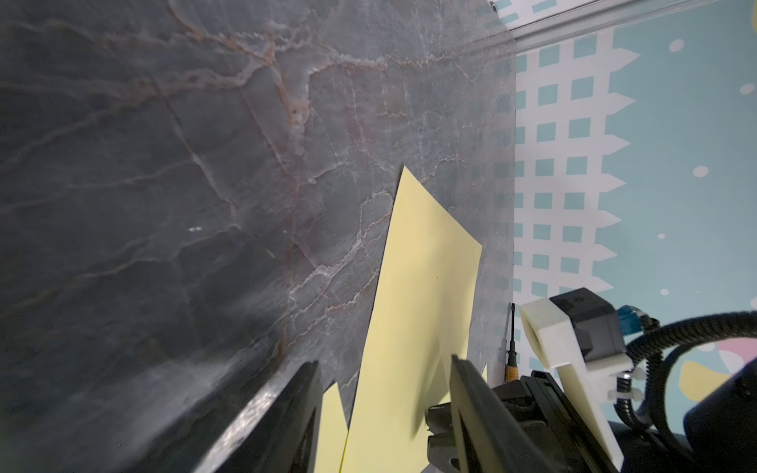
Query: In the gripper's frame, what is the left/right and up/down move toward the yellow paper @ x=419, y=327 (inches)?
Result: Shift 1.0 in right and 2.2 in down.
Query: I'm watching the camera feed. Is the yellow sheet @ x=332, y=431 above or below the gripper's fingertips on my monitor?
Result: The yellow sheet @ x=332, y=431 appears below the gripper's fingertips in the photo.
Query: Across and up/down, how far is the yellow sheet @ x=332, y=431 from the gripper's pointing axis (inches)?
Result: It's 0.9 in left and 1.8 in down.
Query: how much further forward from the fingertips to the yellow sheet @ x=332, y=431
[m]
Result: 0.007 m along the approach axis.
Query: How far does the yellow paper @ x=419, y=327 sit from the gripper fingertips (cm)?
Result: I estimate 9.9 cm.
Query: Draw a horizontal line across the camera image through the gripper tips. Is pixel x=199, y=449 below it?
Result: Yes.
